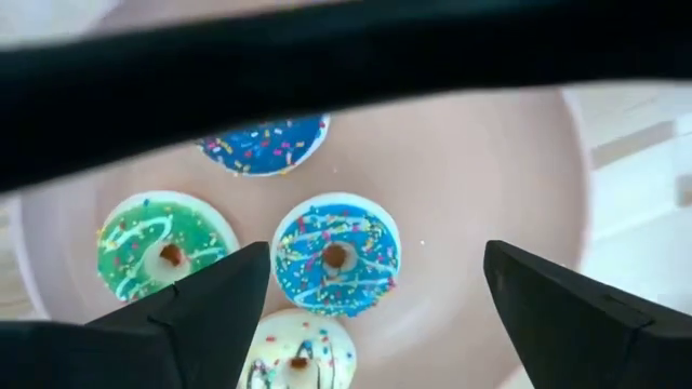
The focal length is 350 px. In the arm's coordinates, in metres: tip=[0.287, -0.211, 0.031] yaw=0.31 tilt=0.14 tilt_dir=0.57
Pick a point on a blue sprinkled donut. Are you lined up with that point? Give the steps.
Blue sprinkled donut: at (340, 226)
Spot straight below the gripper: (371, 238)
Gap right in the picture ≈ -0.011 m
Gap up in the picture ≈ 0.006 m
Picture right, in the arm's axes = (cos(yaw), sin(yaw)) = (cos(0.31), sin(0.31)) = (0.952, 0.305)
Picture up, in the arm's axes = (-sin(yaw), cos(yaw)) = (-0.305, 0.952)
Move = gap right * picture right + gap up * picture up = -0.011 * (0.952, 0.305) + 0.006 * (-0.305, 0.952) = (-0.012, 0.002) m
Target = tip + move = (0.287, -0.211) + (-0.012, 0.002) = (0.275, -0.209) m
Distance to move = sqrt((-0.012)^2 + 0.002^2) = 0.012 m
Lined up (within 0.02 m)? 0.012 < 0.02, so yes
